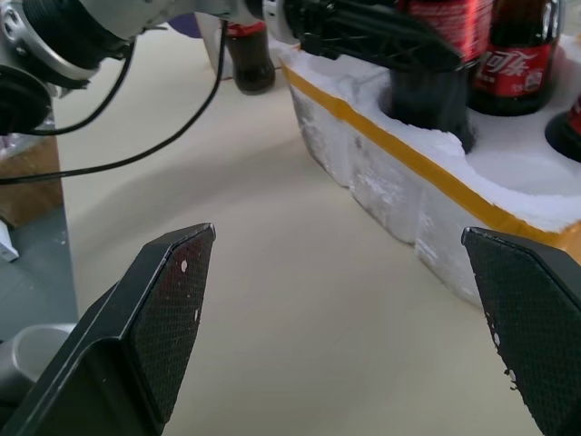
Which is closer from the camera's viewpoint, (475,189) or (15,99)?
(475,189)

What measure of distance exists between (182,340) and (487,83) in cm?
26.7

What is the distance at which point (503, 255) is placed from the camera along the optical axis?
0.083 m

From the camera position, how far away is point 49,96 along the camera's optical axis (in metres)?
0.266

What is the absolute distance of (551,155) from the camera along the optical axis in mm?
226

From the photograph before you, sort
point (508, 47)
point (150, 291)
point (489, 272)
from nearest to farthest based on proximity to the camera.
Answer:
point (150, 291)
point (489, 272)
point (508, 47)

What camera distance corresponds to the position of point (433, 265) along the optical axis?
0.245 meters

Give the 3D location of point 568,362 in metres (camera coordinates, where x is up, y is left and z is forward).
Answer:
(-0.026, -0.050, 0.062)

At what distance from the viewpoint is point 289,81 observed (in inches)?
12.00

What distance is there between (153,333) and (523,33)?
27.5cm

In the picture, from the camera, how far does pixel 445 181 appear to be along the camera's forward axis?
0.188m

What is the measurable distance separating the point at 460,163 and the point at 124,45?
0.245m

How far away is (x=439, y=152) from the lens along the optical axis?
19.5 centimetres

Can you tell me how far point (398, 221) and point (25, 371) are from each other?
15.57 inches

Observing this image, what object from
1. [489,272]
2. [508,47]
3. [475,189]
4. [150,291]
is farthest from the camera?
[508,47]

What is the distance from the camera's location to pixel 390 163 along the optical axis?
0.228 metres

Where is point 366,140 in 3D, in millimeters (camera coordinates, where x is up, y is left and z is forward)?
(51, -54, 239)

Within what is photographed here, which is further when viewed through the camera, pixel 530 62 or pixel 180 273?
pixel 530 62

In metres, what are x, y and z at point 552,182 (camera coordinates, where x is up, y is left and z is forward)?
(0.021, -0.158, 0.209)

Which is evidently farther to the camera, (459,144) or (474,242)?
(459,144)

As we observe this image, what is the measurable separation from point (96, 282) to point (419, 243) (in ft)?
0.896

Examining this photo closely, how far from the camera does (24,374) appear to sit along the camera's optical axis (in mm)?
358

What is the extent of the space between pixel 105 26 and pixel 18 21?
0.054m
